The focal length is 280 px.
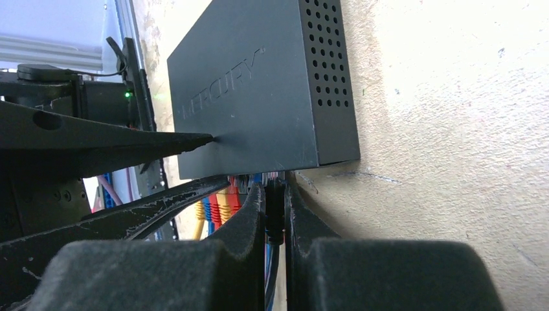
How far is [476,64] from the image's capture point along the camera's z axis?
81 mm

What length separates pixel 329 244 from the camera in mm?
34

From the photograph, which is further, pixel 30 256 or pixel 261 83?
pixel 261 83

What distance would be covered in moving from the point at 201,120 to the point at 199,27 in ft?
0.183

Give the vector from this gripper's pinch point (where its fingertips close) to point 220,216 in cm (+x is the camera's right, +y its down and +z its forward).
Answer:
(-3.8, 1.3, 4.3)

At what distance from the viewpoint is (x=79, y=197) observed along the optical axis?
5.83 inches

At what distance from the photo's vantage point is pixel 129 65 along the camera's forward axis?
40.0 centimetres

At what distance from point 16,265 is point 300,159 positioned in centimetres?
9.8

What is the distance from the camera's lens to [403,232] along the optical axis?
10.4cm

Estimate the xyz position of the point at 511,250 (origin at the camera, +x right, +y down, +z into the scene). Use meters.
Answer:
(0.065, 0.026, 0.078)

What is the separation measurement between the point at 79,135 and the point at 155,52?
0.881ft

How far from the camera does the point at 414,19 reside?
0.094m

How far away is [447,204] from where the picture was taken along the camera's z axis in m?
0.091

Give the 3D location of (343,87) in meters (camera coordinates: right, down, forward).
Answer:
(0.026, -0.029, 0.113)

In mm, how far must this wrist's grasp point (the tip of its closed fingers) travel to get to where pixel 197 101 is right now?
88

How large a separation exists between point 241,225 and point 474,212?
7.2 cm

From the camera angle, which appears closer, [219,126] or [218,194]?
[219,126]

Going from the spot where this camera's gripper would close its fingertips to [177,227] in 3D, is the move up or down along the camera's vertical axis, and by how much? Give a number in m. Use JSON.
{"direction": "down", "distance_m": 0.054}

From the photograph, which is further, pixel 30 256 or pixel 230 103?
pixel 230 103

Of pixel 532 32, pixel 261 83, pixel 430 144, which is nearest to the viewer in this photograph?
pixel 532 32

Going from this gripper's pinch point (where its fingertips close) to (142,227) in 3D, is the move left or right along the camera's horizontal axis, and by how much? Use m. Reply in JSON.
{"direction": "left", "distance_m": 0.057}

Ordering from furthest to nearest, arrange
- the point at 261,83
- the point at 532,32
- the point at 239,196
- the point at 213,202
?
the point at 213,202 → the point at 239,196 → the point at 261,83 → the point at 532,32

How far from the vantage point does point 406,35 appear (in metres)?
0.097

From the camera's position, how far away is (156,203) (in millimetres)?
130

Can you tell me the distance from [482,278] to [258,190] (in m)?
0.103

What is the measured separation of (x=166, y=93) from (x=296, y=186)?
24.2 cm

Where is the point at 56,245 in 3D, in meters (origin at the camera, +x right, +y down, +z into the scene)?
(-0.077, 0.029, 0.095)
